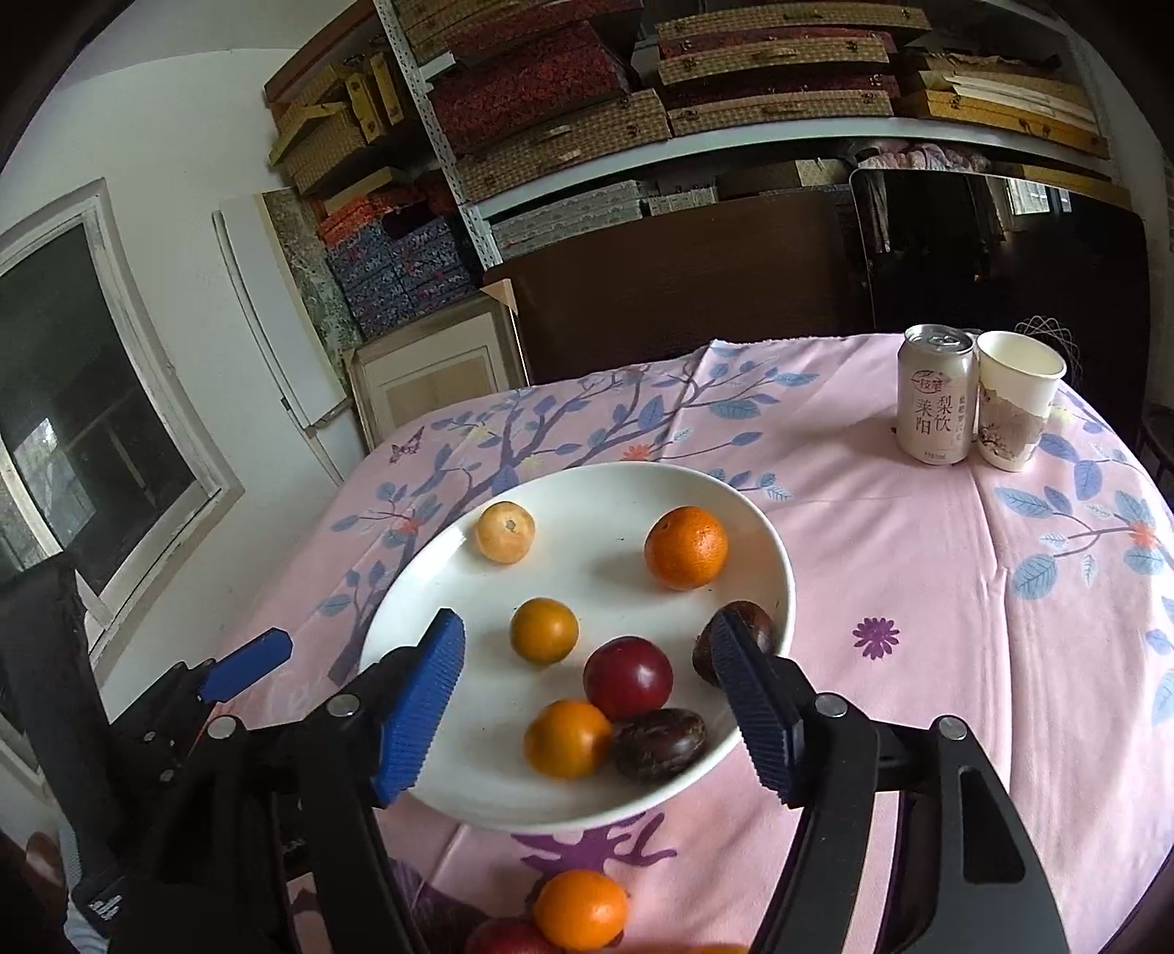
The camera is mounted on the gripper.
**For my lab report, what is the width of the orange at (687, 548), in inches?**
roughly 1.8 in

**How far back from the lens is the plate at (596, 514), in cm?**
About 32.6 cm.

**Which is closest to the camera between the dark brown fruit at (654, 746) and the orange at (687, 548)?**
Closer: the dark brown fruit

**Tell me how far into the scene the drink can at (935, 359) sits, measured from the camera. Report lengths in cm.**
Somewhere near 21.9 cm.

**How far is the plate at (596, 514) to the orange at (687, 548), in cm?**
Estimated: 10.5 cm.

